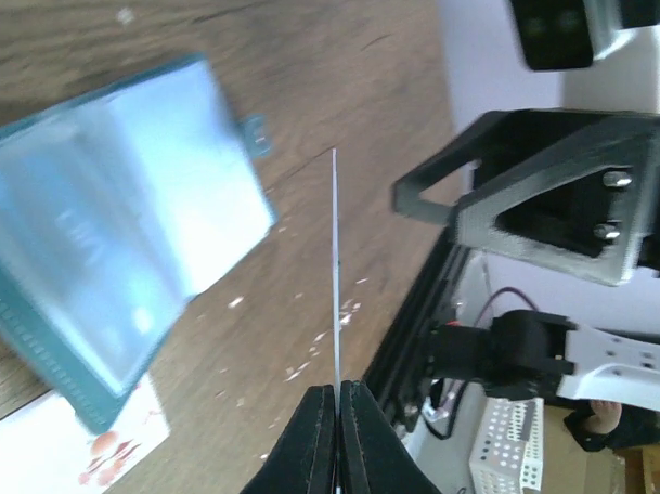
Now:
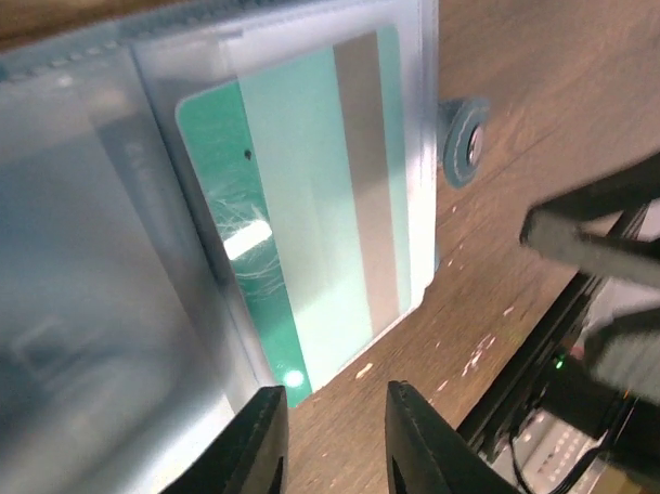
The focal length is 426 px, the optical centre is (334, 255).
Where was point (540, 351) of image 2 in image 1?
[419, 326]
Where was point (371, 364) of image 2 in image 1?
[240, 298]
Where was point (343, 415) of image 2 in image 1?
[229, 337]
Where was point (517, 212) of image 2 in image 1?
[330, 200]
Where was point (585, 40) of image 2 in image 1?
[334, 89]
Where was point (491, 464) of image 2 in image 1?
[410, 434]
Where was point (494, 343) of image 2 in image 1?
[361, 309]
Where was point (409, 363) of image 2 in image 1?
[276, 306]
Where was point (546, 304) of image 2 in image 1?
[405, 283]
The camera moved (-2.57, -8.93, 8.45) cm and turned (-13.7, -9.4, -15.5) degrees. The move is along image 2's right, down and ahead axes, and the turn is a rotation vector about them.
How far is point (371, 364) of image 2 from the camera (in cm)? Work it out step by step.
In image 1: (240, 298)
Lens distortion: small
Corrected for the turn = (240, 298) rotated by (13.7, 9.4, 15.5) degrees = (316, 180)
Shift in y = 180 − 364 = -184 px
Pixels from centre = 180 − 255 = -75 px
Depth = (focal length × move down − pixels from centre × move ahead) ÷ shift = (426 × (-8.93) − (-75) × 8.45) ÷ (-184) = (-3804.18 − (-633.75)) ÷ (-184) = -3170.43 ÷ (-184) = 17.2 cm
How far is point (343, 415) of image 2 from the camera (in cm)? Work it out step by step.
In image 1: (229, 337)
Lens distortion: small
Corrected for the turn = (229, 337) rotated by (13.7, 9.4, 15.5) degrees = (297, 214)
Shift in y = 214 − 415 = -201 px
Pixels from centre = 214 − 255 = -41 px
Depth = (focal length × move down − pixels from centre × move ahead) ÷ shift = (426 × (-8.93) − (-41) × 8.45) ÷ (-201) = (-3804.18 − (-346.45)) ÷ (-201) = -3457.73 ÷ (-201) = 17.2 cm
